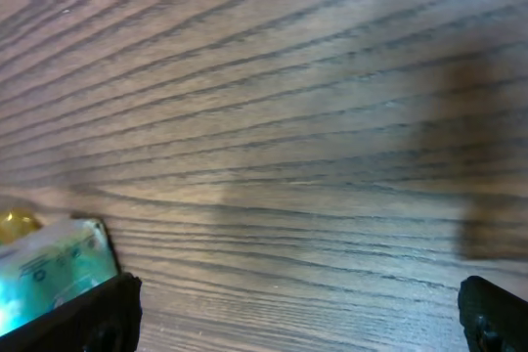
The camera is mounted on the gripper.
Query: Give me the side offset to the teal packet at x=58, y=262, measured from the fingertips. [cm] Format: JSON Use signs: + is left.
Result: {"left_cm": 11.1}
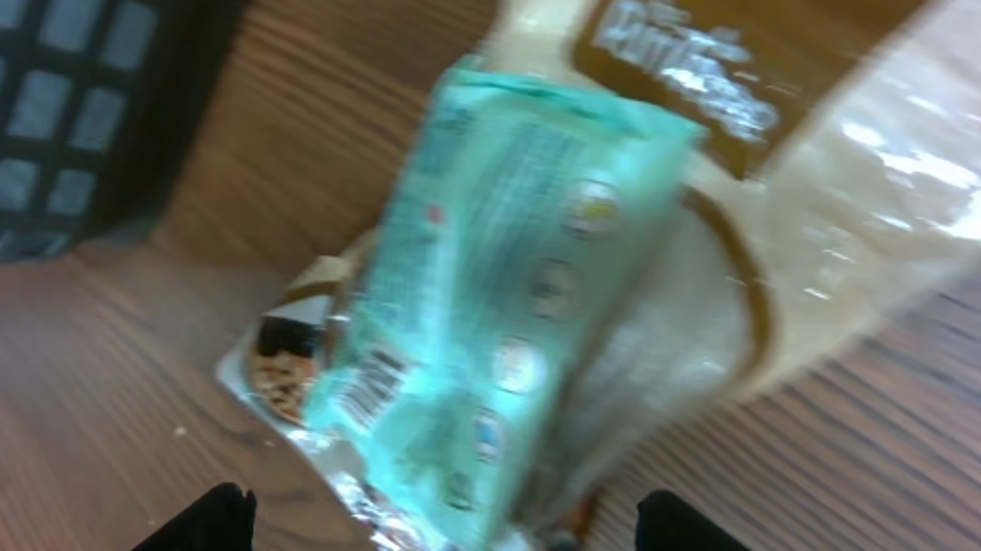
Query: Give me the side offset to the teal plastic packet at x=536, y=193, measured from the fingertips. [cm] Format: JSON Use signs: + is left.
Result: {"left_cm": -1.7}
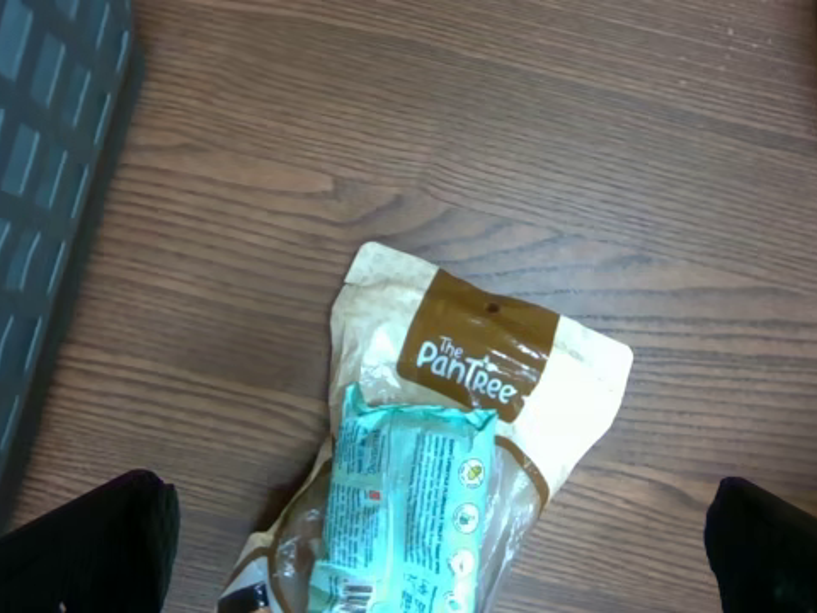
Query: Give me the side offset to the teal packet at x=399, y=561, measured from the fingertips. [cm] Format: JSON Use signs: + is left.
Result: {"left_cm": 1.5}
